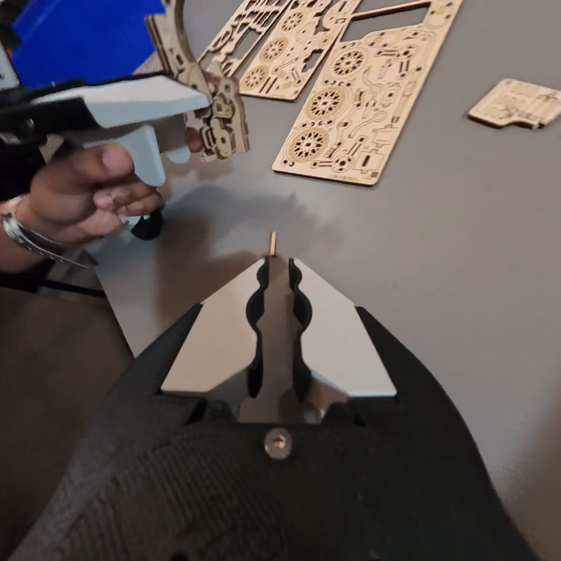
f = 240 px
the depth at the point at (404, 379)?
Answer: 67mm.
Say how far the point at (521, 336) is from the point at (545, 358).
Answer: 11mm.
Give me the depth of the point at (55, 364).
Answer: 200mm.
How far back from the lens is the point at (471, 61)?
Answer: 159mm.
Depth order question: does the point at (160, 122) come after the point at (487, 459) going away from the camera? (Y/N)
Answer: Y.
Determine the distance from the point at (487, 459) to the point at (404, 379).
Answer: 84mm.
